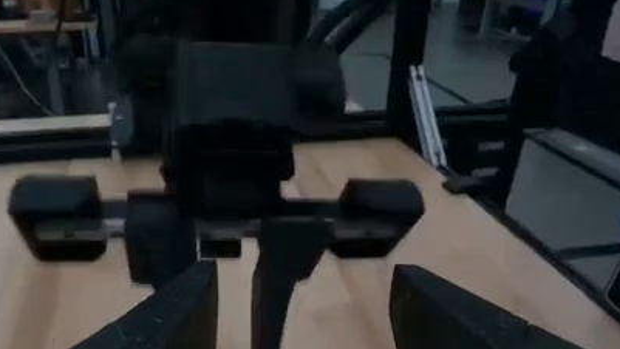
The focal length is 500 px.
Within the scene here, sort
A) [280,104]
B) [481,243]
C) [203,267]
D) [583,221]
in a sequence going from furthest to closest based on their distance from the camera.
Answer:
[583,221]
[481,243]
[280,104]
[203,267]

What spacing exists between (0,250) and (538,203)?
2.470 metres

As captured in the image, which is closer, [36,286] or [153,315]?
[153,315]

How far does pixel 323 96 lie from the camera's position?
7.78 inches

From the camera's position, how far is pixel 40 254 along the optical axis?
0.228 m

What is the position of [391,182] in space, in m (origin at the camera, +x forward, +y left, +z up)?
(0.235, -0.037, -0.004)

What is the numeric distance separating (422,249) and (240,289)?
0.609 ft

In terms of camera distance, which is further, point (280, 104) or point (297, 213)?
point (297, 213)

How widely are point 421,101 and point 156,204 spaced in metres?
0.558

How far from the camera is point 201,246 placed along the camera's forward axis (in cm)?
23.4

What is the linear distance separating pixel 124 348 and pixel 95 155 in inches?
25.84

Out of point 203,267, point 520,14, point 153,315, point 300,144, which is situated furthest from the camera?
point 520,14

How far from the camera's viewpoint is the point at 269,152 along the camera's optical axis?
0.219 m

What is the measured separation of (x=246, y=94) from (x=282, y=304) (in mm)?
88

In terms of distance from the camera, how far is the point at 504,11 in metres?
5.321

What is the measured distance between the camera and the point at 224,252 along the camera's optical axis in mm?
247

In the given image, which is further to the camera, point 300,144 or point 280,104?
point 300,144

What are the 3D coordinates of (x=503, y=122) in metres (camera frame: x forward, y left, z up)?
(0.822, -0.302, 0.081)

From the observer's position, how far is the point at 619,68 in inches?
112.74

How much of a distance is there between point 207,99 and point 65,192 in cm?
7.9

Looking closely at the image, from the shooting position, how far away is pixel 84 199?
0.211m

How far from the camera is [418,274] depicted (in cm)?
9.9

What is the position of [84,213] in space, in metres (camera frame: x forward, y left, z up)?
(0.214, 0.100, -0.017)
